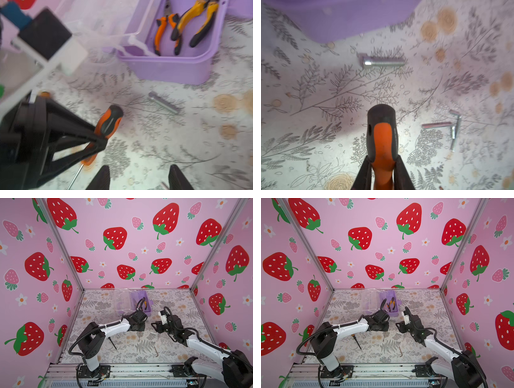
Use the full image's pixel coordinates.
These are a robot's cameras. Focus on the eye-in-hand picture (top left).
* **TCP approach offset of the silver bolt located at (163, 103):** 138 mm
* **the lilac box located at (173, 71) relative to gripper:** Right: 54 mm / up: 29 mm / forward: 134 mm
* **lateral correction for the silver bolt located at (163, 103):** Right: 44 mm
